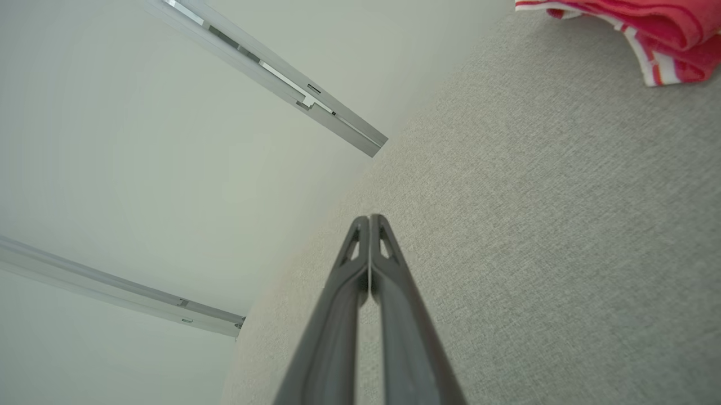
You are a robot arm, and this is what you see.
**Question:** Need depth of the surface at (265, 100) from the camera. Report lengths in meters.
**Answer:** 0.697 m

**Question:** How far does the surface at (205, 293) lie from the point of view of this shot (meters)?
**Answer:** 1.119 m

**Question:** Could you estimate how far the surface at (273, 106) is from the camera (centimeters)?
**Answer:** 70.7 cm

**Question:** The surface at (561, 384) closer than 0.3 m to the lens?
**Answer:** yes

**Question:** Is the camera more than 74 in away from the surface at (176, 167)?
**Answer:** no

